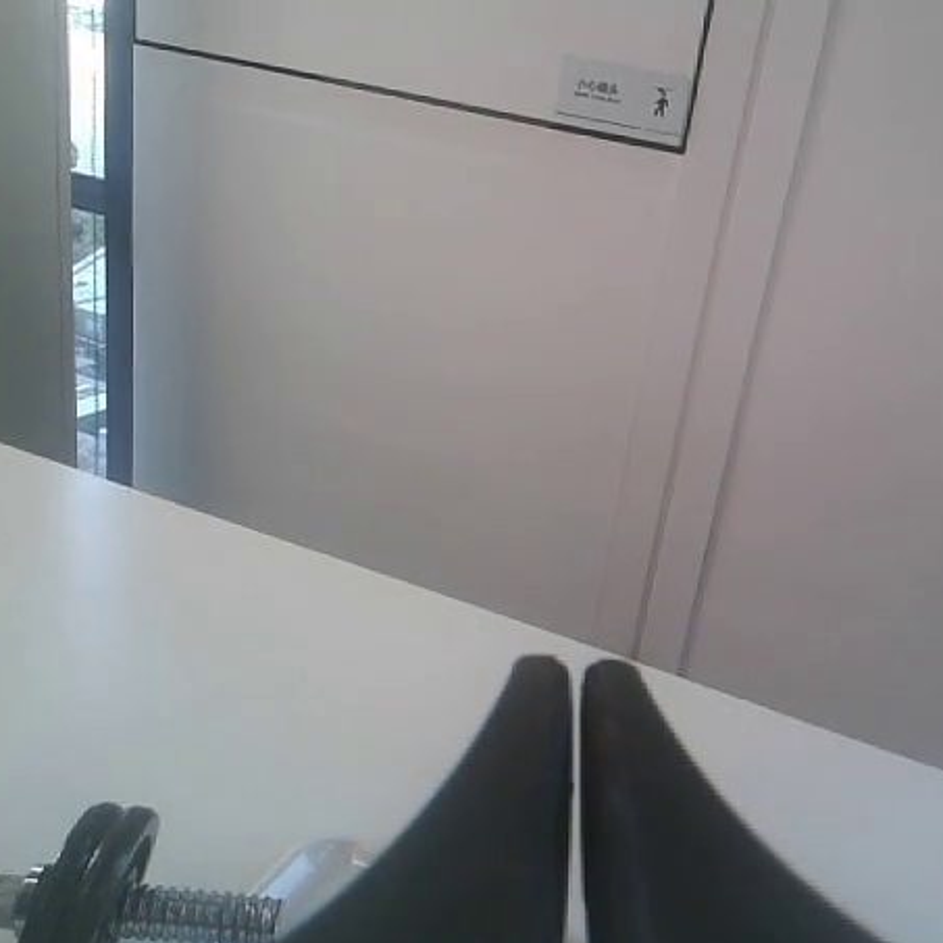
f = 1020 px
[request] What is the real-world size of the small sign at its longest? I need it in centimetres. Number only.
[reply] 15.9
